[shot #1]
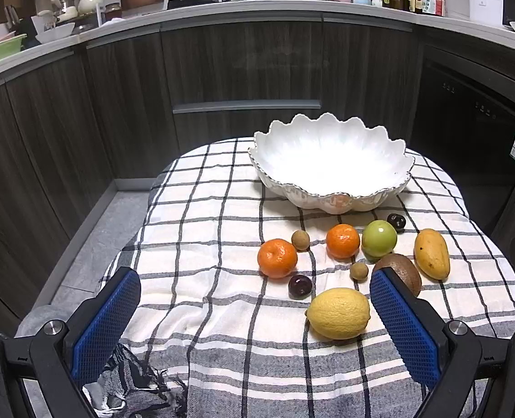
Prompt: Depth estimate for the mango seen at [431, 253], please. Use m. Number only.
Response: 0.308

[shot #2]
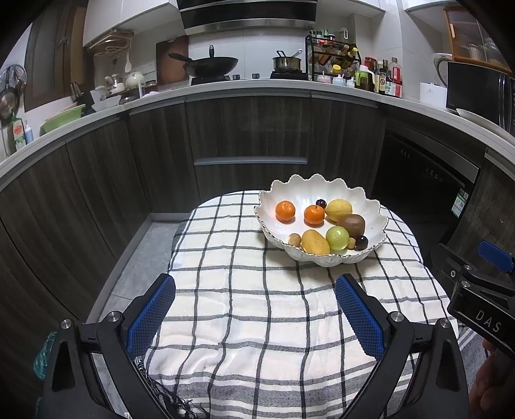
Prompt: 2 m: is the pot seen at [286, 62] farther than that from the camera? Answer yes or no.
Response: No

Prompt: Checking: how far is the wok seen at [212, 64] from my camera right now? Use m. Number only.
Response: 0.813

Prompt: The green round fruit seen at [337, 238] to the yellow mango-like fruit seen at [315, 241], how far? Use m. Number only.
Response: 0.045

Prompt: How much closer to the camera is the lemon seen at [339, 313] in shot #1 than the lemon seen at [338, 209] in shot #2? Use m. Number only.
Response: 0.170

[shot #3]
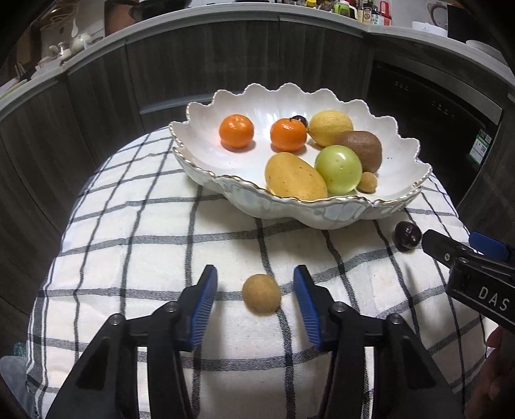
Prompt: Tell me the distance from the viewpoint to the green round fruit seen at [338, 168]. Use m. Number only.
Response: 0.160

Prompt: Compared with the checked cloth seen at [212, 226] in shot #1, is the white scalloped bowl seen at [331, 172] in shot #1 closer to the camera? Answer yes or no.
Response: No

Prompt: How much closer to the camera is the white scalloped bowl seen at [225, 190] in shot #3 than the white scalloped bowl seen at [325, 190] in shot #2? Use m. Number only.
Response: 0.375

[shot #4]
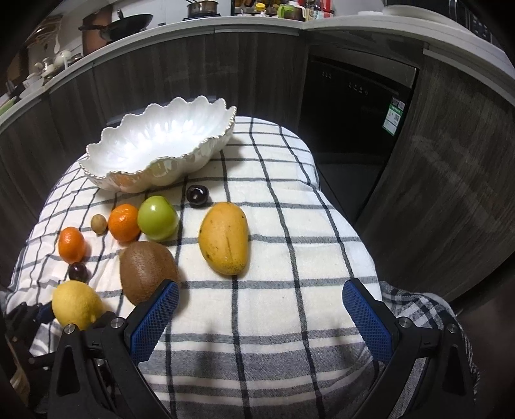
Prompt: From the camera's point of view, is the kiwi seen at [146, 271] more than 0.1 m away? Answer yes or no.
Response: Yes

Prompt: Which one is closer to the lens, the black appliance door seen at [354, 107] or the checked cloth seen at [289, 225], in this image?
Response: checked cloth

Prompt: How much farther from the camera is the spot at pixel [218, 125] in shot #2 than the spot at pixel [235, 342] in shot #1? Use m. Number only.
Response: 0.600

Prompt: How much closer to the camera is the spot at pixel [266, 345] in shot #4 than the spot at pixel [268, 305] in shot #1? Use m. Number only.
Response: 0.159

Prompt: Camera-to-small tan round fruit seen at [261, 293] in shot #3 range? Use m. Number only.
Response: 0.117

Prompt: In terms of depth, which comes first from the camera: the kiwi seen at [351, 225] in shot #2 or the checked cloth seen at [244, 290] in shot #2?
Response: checked cloth

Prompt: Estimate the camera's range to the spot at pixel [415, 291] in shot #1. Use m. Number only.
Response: 0.261

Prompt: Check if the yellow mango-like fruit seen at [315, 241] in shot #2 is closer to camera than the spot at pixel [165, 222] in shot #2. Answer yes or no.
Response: Yes

